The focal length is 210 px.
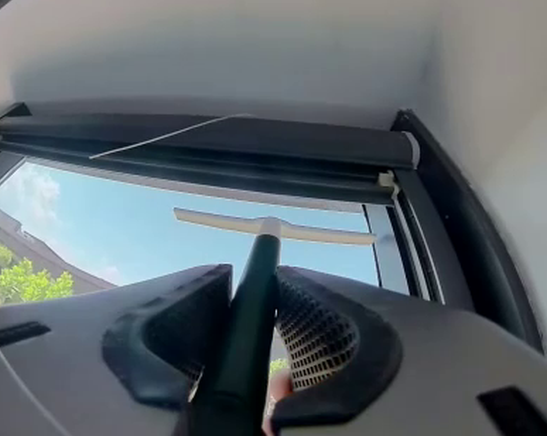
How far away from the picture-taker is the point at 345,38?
206mm

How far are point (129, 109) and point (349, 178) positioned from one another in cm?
39.7

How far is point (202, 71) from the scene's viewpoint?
10.01 inches

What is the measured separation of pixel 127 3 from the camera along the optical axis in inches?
6.38

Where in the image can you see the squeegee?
(287, 227)

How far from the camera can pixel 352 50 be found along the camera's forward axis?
0.217 metres

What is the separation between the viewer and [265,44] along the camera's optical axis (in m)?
0.220

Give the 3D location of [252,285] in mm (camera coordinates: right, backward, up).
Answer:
(-11, -115, -36)

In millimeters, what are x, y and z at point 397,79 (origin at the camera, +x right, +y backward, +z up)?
(185, -242, 186)

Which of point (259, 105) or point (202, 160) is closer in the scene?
point (202, 160)

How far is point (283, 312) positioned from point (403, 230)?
0.556ft

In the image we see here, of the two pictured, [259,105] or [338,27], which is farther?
[259,105]

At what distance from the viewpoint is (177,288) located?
8.1cm

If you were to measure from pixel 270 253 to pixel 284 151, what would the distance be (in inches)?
5.22

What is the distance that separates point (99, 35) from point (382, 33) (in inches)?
17.19

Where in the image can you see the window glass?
(119, 213)

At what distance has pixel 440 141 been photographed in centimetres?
22.1

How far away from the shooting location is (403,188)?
0.218 metres
